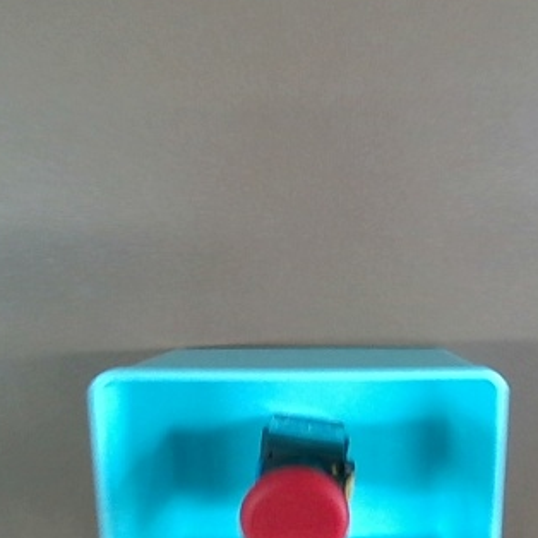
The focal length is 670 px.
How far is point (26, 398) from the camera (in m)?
0.302
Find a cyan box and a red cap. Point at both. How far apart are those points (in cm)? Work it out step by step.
Cyan box: pixel (180, 417), depth ≈ 30.6 cm
Red cap: pixel (293, 514), depth ≈ 23.1 cm
Difference across the image ≈ 6.6 cm
Depth difference = 30.6 - 23.1 = 7.5 cm
Straight-line distance = √(difference across the image² + depth difference²) = √(6.6² + 7.5²) = 10.0 cm
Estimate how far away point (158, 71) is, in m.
0.279
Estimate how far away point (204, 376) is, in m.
0.234
